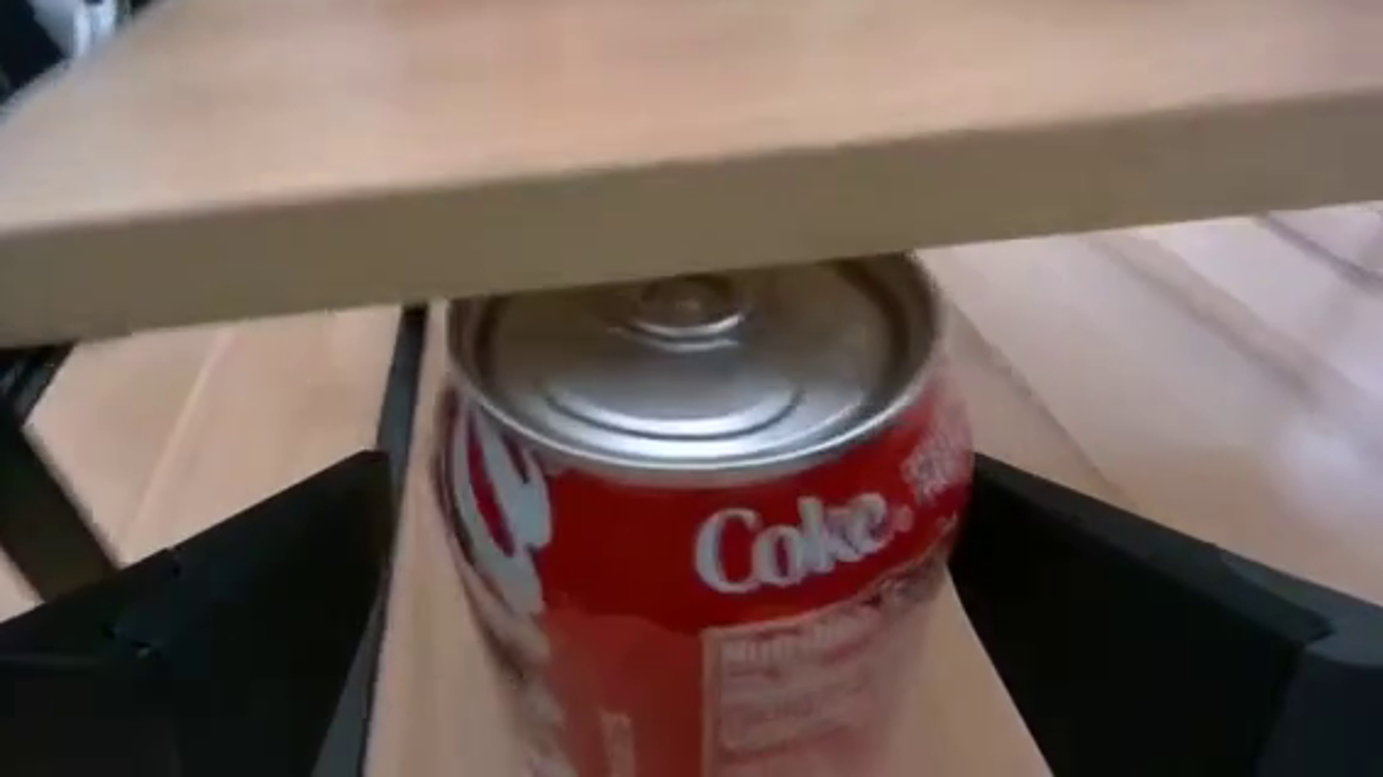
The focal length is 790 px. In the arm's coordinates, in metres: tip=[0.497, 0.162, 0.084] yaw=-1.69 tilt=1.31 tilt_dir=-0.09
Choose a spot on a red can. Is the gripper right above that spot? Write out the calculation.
Red can: at (687, 521)
Going straight down, the gripper lands at: (669, 475)
Offset right in the picture ≈ 0.000 m
Offset up in the picture ≈ -0.028 m
Picture right, in the arm's axes = (cos(yaw), sin(yaw)) = (cos(-1.69), sin(-1.69)) = (-0.119, -0.993)
Picture up, in the arm's axes = (-sin(yaw), cos(yaw)) = (0.993, -0.119)
Move = offset right * picture right + offset up * picture up = 0.000 * (-0.119, -0.993) + (-0.028) * (0.993, -0.119) = (-0.028, 0.003) m
Goal = tip + move = (0.497, 0.162) + (-0.028, 0.003) = (0.469, 0.165) m
Distance to move = sqrt((-0.028)^2 + 0.003^2) = 0.028 m
Lined up (within 0.02 m)? 0.028 >= 0.02, so no
